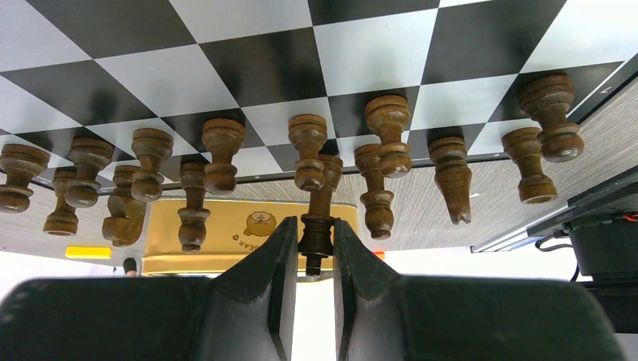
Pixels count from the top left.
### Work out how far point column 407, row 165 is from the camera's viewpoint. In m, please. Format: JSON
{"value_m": 0.111}

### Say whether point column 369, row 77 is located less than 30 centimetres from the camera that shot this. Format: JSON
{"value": true}

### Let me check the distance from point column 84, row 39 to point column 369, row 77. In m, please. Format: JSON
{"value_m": 0.081}

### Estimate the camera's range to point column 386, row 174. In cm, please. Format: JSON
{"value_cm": 11.3}

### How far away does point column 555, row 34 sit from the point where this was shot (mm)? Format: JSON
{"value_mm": 90}

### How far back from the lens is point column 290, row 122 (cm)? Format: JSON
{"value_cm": 12.8}

